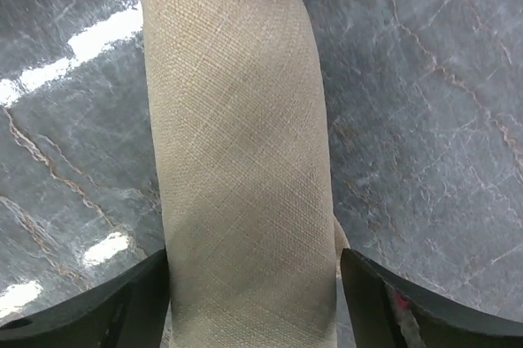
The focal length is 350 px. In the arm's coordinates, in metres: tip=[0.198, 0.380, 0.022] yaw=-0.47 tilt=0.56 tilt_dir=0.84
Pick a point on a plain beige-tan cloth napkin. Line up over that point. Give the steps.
Plain beige-tan cloth napkin: at (238, 109)
Where the gripper would land: (256, 257)
Gap right in the image ≈ -0.009 m
Gap up in the image ≈ 0.062 m
Image right, in the arm's axes = (cos(yaw), sin(yaw)) = (cos(-0.47), sin(-0.47)) = (0.892, -0.453)
Image up, in the arm's axes = (-sin(yaw), cos(yaw)) = (0.453, 0.892)
Move = gap right * image right + gap up * image up = -0.009 * (0.892, -0.453) + 0.062 * (0.453, 0.892) = (0.020, 0.059) m
Goal = tip + move = (0.198, 0.380) + (0.020, 0.059) = (0.218, 0.439) m
Length of the move = sqrt(0.020^2 + 0.059^2) = 0.062 m
Already lined up (within 0.02 m)? 0.062 >= 0.02, so no
